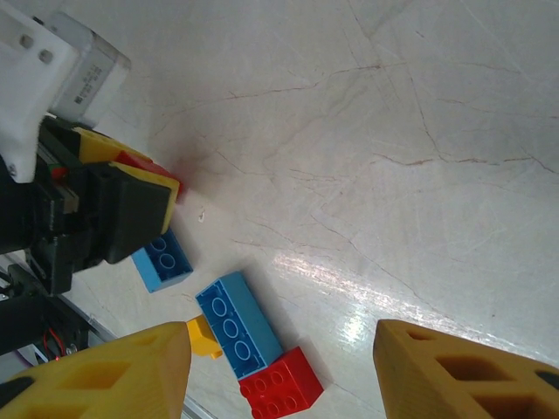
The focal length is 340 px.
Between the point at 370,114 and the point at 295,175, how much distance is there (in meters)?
0.06

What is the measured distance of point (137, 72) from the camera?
11.23 inches

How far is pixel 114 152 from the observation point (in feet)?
0.78

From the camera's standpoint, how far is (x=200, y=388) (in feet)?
0.94

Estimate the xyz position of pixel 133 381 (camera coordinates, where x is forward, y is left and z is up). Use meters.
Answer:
(0.062, 0.026, -0.031)

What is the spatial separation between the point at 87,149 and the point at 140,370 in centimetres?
19.6

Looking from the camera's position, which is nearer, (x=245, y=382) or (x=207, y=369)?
(x=245, y=382)

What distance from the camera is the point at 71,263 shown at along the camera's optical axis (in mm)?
178

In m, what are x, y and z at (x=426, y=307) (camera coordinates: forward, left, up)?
(0.177, -0.078, -0.050)

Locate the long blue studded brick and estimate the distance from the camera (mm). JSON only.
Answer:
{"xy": [234, 325], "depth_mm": 234}

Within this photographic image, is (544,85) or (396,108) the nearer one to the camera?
(544,85)

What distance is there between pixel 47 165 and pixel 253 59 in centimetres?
13.3

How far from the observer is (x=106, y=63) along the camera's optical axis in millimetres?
167

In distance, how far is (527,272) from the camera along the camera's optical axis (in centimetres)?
15.0

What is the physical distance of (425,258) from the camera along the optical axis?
0.17 metres

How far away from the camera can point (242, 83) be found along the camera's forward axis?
226 mm

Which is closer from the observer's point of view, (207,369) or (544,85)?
(544,85)

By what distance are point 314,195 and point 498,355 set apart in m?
0.14
